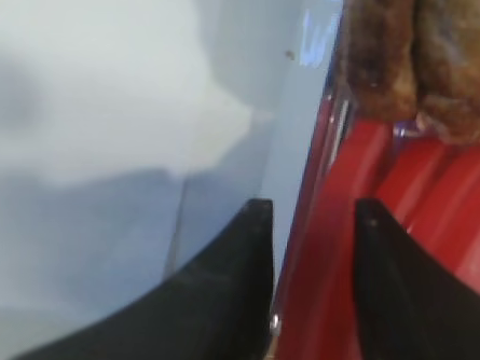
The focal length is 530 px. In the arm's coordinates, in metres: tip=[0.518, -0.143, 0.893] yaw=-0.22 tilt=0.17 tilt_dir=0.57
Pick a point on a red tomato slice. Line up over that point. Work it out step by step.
Red tomato slice: pixel (353, 178)
Where the gripper would land: (313, 234)
Offset right in the image ≈ 0.011 m
Offset up in the image ≈ 0.012 m
Image right, in the arm's axes = (cos(yaw), sin(yaw)) = (cos(-0.22), sin(-0.22)) = (0.976, -0.218)
Image up, in the arm's axes = (-sin(yaw), cos(yaw)) = (0.218, 0.976)
Move = offset right × image right + offset up × image up = 0.011 × (0.976, -0.218) + 0.012 × (0.218, 0.976) = (0.013, 0.009) m
Goal = tip + move = (0.518, -0.143) + (0.013, 0.009) = (0.531, -0.134) m
Distance to move = √(0.013² + 0.009²) = 0.016 m
Lined up already (within 0.02 m)? 0.016 < 0.02, so yes
